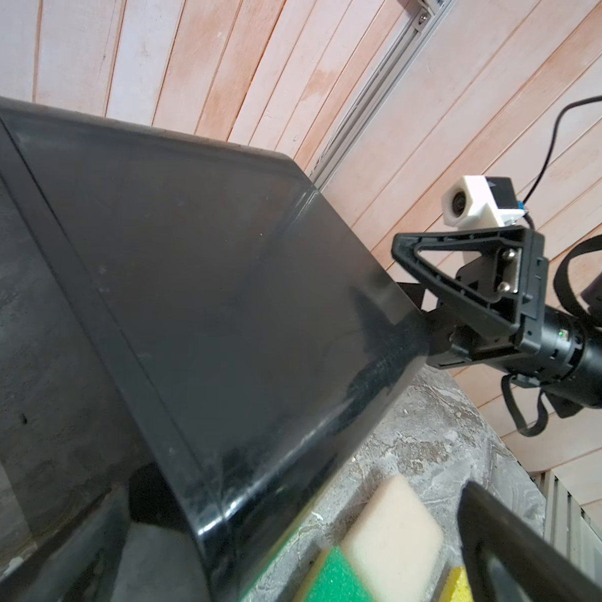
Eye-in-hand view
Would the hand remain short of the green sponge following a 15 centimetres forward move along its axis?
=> No.
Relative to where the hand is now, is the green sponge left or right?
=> Right.
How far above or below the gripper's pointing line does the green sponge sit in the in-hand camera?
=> Down: 20.1 centimetres.
